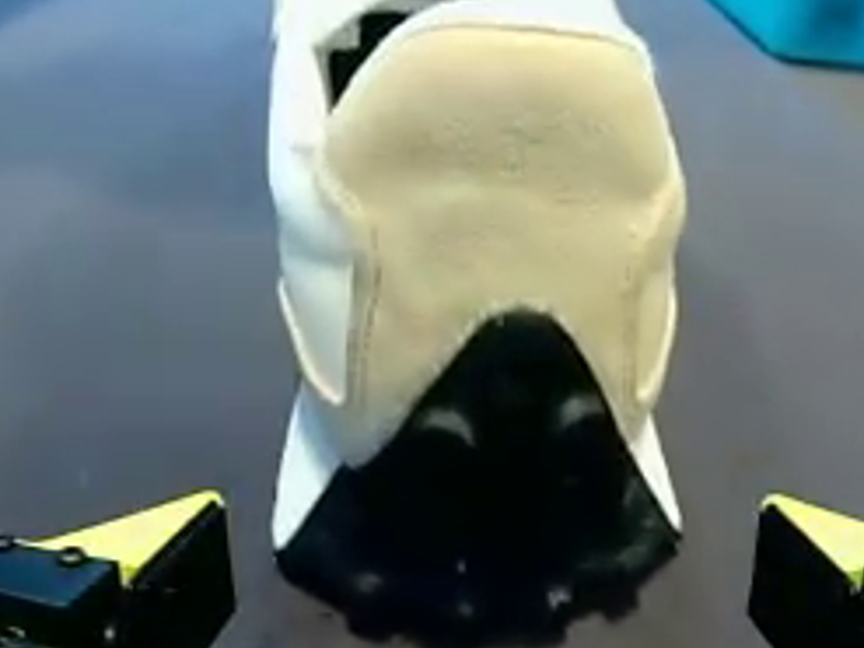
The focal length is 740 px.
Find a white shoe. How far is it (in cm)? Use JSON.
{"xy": [470, 152], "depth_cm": 9.9}
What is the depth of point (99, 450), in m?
0.17
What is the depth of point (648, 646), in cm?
14.2
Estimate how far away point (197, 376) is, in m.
0.20
